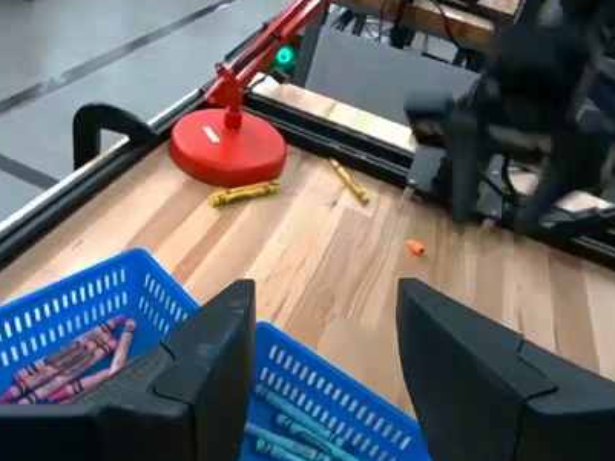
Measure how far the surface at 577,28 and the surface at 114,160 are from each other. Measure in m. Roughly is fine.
0.46 meters
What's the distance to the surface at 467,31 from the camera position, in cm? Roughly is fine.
150 centimeters
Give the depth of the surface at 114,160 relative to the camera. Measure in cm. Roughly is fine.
55 centimeters
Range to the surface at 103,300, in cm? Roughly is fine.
39 centimeters
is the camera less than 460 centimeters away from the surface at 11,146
Yes
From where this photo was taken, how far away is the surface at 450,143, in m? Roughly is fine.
0.38 meters
